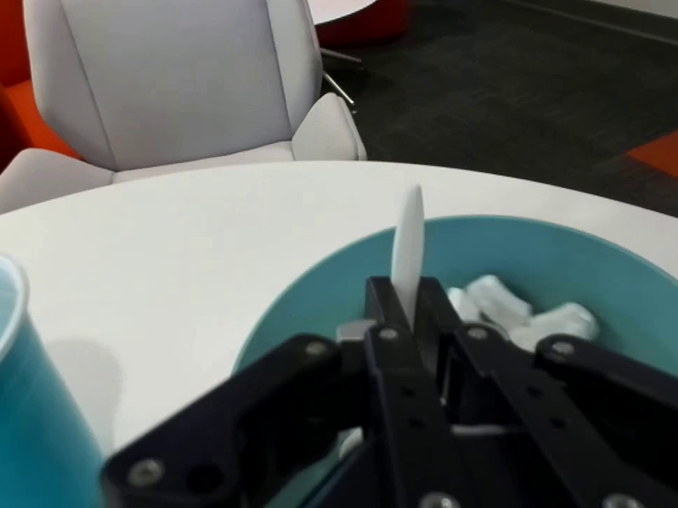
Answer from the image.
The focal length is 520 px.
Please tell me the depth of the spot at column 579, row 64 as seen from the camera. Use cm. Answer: approx. 219.1 centimetres
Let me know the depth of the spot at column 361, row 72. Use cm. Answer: approx. 239.6 centimetres
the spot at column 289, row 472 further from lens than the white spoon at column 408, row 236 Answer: no
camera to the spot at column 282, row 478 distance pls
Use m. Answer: approx. 0.111 metres
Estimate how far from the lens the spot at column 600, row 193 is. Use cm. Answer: approx. 151.6 centimetres
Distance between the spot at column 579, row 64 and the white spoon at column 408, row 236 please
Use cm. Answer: approx. 236.3 centimetres
